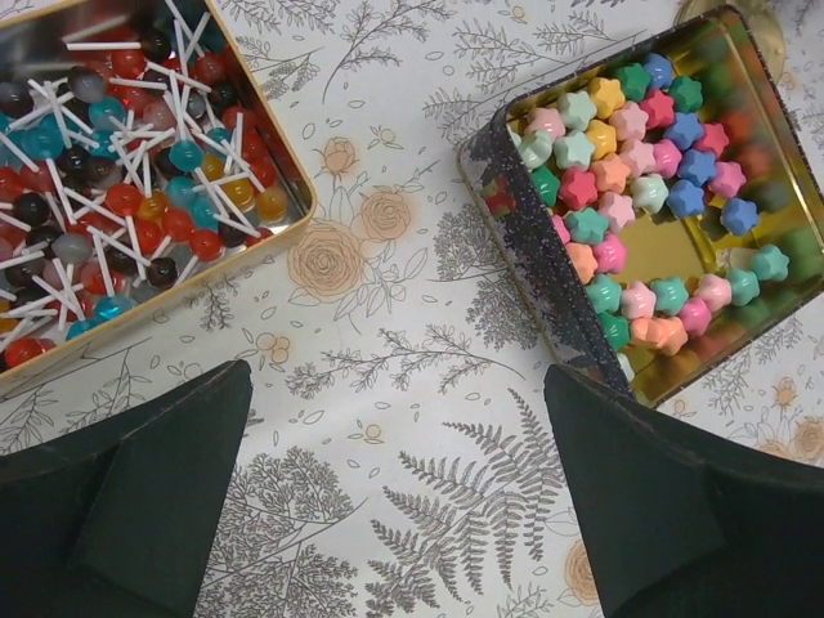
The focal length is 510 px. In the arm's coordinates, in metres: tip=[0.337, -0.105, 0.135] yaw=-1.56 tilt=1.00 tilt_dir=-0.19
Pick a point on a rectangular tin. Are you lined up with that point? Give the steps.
Rectangular tin: pixel (713, 50)
Going straight down, the gripper lands at: (334, 368)
Offset right in the picture ≈ 0.214 m
Offset up in the picture ≈ 0.187 m
Picture right, in the arm's axes = (cos(yaw), sin(yaw)) = (cos(-1.56), sin(-1.56)) = (0.011, -1.000)
Picture up, in the arm's axes = (-sin(yaw), cos(yaw)) = (1.000, 0.011)
Move = offset right × picture right + offset up × picture up = 0.214 × (0.011, -1.000) + 0.187 × (1.000, 0.011) = (0.189, -0.212) m
New position = tip + move = (0.337, -0.105) + (0.189, -0.212) = (0.526, -0.317) m
Distance to move = √(0.189² + (-0.212)²) = 0.284 m
Lined up (within 0.02 m)? 0.284 ≥ 0.02, so no
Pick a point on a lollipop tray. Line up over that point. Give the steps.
Lollipop tray: pixel (152, 179)
Going straight down, the gripper lands at: (334, 368)
Offset right in the picture ≈ -0.087 m
Offset up in the picture ≈ 0.086 m
Picture right, in the arm's axes = (cos(yaw), sin(yaw)) = (cos(-1.56), sin(-1.56)) = (0.011, -1.000)
Picture up, in the arm's axes = (-sin(yaw), cos(yaw)) = (1.000, 0.011)
Move = offset right × picture right + offset up × picture up = -0.087 × (0.011, -1.000) + 0.086 × (1.000, 0.011) = (0.085, 0.088) m
New position = tip + move = (0.337, -0.105) + (0.085, 0.088) = (0.422, -0.017) m
Distance to move = √(0.085² + 0.088²) = 0.122 m
Lined up before moving (within 0.02 m)? 0.122 ≥ 0.02, so no
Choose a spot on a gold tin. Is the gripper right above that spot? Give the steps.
Gold tin: pixel (32, 50)
Going straight down, the gripper lands at: (334, 368)
Offset right in the picture ≈ -0.133 m
Offset up in the picture ≈ 0.131 m
Picture right, in the arm's axes = (cos(yaw), sin(yaw)) = (cos(-1.56), sin(-1.56)) = (0.011, -1.000)
Picture up, in the arm's axes = (-sin(yaw), cos(yaw)) = (1.000, 0.011)
Move = offset right × picture right + offset up × picture up = -0.133 × (0.011, -1.000) + 0.131 × (1.000, 0.011) = (0.130, 0.134) m
New position = tip + move = (0.337, -0.105) + (0.130, 0.134) = (0.467, 0.029) m
Distance to move = √(0.130² + 0.134²) = 0.187 m
Lined up (within 0.02 m)? 0.187 ≥ 0.02, so no
